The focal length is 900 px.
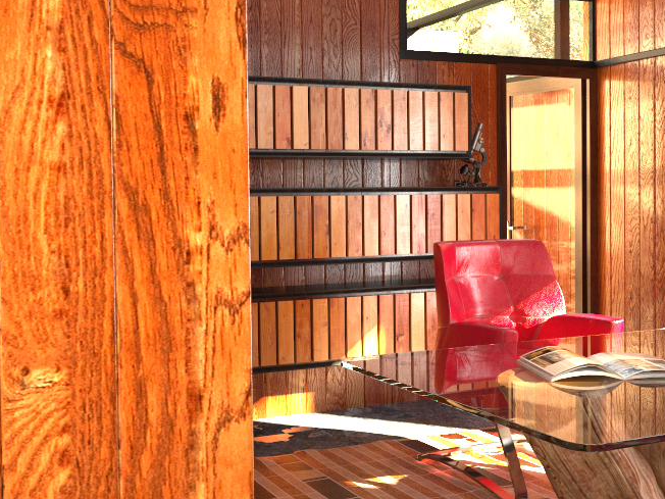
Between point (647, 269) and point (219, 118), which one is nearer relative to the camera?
point (219, 118)

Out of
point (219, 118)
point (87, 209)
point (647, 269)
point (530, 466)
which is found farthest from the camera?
point (647, 269)

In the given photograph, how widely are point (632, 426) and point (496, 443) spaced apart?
85.7 inches

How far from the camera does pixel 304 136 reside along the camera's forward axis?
444 centimetres

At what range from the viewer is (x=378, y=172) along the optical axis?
500cm

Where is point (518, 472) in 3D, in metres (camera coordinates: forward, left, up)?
(3.39, -0.68, -0.82)

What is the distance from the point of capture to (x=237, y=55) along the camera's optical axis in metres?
0.99

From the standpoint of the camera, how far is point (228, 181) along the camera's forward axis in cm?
99

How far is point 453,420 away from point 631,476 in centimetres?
224

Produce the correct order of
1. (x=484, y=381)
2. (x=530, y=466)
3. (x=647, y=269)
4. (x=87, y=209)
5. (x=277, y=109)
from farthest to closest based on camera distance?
(x=647, y=269) → (x=277, y=109) → (x=530, y=466) → (x=484, y=381) → (x=87, y=209)

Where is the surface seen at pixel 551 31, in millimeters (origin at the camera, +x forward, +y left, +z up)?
(5500, -1322, 1321)

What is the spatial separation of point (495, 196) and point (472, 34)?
39.6 inches

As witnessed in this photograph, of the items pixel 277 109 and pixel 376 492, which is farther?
pixel 277 109

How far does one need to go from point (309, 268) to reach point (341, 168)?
57 centimetres

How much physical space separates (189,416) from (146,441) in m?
0.05

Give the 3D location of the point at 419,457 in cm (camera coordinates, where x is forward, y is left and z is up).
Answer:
(396, -38, -90)

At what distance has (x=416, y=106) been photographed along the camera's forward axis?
15.5 ft

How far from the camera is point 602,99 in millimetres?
5603

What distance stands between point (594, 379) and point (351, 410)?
98.0 inches

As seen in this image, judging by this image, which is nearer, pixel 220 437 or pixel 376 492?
pixel 220 437

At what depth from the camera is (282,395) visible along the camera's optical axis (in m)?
4.80

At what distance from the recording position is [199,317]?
987 mm

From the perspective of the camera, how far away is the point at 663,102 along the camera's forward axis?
517 cm
